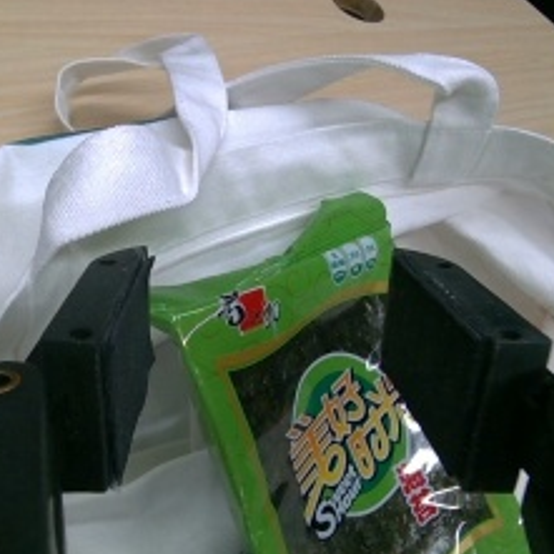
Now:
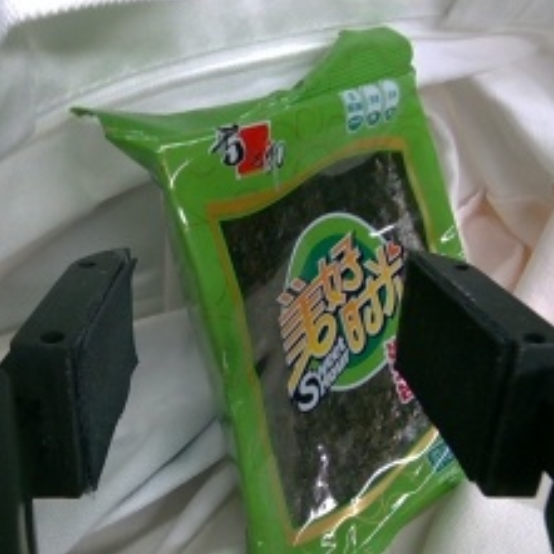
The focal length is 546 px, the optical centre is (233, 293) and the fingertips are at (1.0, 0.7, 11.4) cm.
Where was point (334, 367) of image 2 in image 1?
[347, 494]
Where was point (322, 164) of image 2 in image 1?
[315, 313]
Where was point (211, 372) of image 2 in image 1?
[232, 506]
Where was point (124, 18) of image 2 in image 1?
[144, 221]
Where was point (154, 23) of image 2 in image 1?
[167, 218]
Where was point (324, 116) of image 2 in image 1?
[311, 274]
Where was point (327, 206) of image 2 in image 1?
[324, 348]
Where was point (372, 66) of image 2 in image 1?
[350, 227]
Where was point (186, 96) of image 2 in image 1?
[198, 265]
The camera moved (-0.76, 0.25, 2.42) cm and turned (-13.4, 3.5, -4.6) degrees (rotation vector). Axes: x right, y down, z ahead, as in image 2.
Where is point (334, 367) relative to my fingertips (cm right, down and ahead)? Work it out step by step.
In image 1: (347, 494)
Lens distortion: small
Without the rotation = (347, 494) rotated by (13.4, -3.5, 4.6) degrees = (297, 364)
Parallax in x = 297 - 334 = -37 px
Pixels from centre = 297 - 233 = 64 px
Depth = (focal length * move right - pixels from centre * move ahead) / parallax = (546 * (-0.76) - 64 * 2.42) / (-37) = (-414.96 - 154.88) / (-37) = -569.84 / (-37) = 15.4 cm
Right of the camera = (x - centre x) * depth / focal length = (334 - 233) * 15.4 / 546 = 2.8 cm
Down from the camera = (y - centre y) * depth / focal length = (367 - 293) * 15.4 / 546 = 2.1 cm
Offset = (right, down, depth) - fingertips = (2.8, 2.1, 15.4) - (1.0, 0.7, 11.4) = (1.8, 1.4, 4.0) cm
If I closed now, would that point be between the fingertips? no
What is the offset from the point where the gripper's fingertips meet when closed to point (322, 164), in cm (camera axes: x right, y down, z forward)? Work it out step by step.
In image 1: (315, 313)
Lens distortion: small
Without the rotation = (315, 313) rotated by (13.4, -3.5, 4.6) degrees = (285, 190)
Parallax in x = 285 - 322 = -37 px
Pixels from centre = 285 - 233 = 52 px
Depth = (focal length * move right - pixels from centre * move ahead) / parallax = (546 * (-0.76) - 52 * 2.42) / (-37) = (-414.96 - 125.84) / (-37) = -540.8 / (-37) = 14.6 cm
Right of the camera = (x - centre x) * depth / focal length = (322 - 233) * 14.6 / 546 = 2.4 cm
Down from the camera = (y - centre y) * depth / focal length = (164 - 293) * 14.6 / 546 = -3.4 cm
Offset = (right, down, depth) - fingertips = (2.4, -3.4, 14.6) - (1.0, 0.7, 11.4) = (1.4, -4.1, 3.2) cm
If I closed now, would that point be between the fingertips? no
